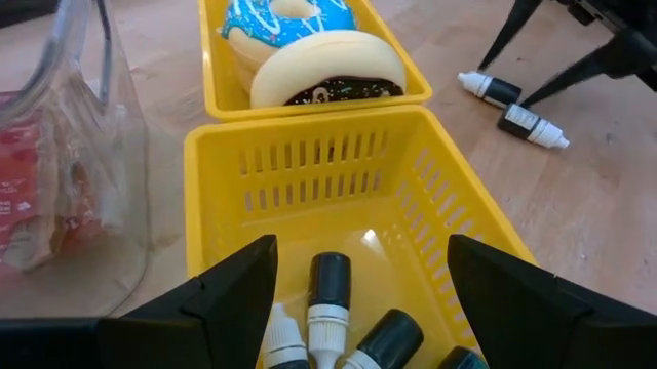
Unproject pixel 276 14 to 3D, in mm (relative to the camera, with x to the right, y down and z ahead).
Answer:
(-32, -102, 195)

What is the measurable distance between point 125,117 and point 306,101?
125 mm

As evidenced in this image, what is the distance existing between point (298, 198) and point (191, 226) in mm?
74

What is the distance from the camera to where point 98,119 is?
0.110 meters

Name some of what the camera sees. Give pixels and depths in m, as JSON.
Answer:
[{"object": "blue-frosted donut", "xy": [288, 22], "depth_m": 0.188}]

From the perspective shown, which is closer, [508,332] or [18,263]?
[508,332]

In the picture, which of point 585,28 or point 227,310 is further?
point 585,28

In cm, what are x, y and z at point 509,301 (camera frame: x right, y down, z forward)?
(4.1, 2.6, 7.5)

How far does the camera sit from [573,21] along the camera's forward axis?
391 millimetres

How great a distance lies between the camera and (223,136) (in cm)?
13.9

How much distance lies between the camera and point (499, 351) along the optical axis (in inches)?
3.14

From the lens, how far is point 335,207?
187mm

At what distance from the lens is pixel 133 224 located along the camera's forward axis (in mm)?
166

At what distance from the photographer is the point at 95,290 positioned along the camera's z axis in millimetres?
146

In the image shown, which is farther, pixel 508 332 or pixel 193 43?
pixel 193 43

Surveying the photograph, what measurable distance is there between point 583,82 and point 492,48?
0.382 feet

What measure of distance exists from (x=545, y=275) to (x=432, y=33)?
1.037 feet

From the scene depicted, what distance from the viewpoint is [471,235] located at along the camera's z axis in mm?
136
